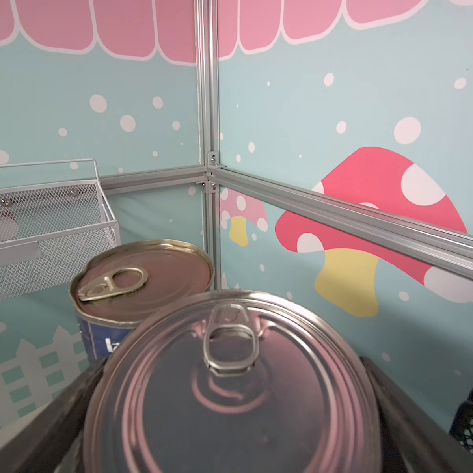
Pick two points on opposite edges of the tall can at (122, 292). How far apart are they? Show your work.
Actual span: about 7.3 cm
Edges: (79, 322), (193, 244)
Apparent span = sqrt((193 - 79)^2 + (322 - 244)^2) = 138 px
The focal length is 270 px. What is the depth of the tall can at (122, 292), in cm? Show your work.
Distance from the camera = focal length * actual span / apparent span = 270 * 7.3 / 138 = 14.3 cm
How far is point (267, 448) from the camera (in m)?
0.067
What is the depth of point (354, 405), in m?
0.073
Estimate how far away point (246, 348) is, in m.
0.092
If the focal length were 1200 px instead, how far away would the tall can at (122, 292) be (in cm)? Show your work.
Distance from the camera = focal length * actual span / apparent span = 1200 * 7.3 / 138 = 63.5 cm
